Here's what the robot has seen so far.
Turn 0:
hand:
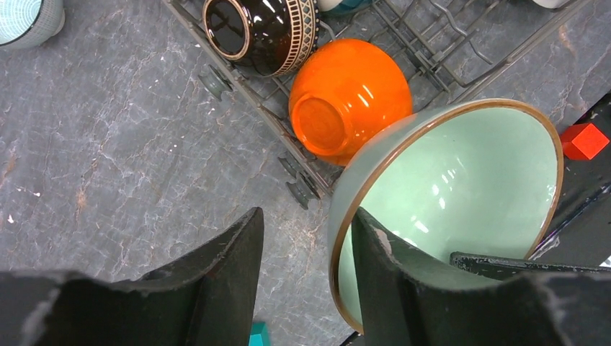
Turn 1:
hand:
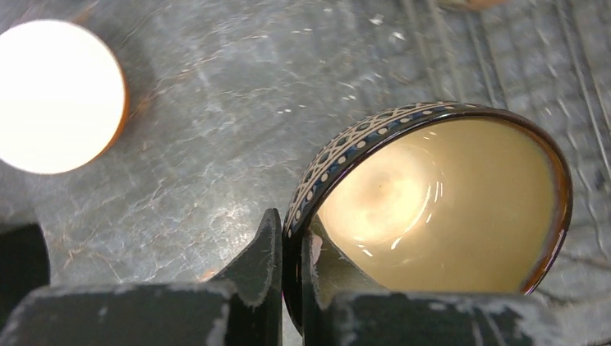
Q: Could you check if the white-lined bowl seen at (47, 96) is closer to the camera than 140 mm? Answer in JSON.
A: {"value": false}
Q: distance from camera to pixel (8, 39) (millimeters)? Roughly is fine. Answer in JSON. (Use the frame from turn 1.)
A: {"value_mm": 265}
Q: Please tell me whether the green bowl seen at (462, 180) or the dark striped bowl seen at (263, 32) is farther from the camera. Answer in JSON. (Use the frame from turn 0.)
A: {"value": "dark striped bowl"}
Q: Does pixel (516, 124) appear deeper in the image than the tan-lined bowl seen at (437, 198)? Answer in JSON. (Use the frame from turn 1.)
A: {"value": false}
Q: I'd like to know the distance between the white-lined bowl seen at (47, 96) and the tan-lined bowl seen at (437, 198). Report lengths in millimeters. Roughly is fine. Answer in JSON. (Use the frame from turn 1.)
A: {"value_mm": 289}
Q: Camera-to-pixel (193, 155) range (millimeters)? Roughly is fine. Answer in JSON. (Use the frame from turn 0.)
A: {"value_mm": 353}
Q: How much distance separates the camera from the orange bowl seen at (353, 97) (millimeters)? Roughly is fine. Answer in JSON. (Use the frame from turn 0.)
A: {"value_mm": 240}
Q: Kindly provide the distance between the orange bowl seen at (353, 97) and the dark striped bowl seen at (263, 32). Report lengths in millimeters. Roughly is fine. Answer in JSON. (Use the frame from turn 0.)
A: {"value_mm": 91}
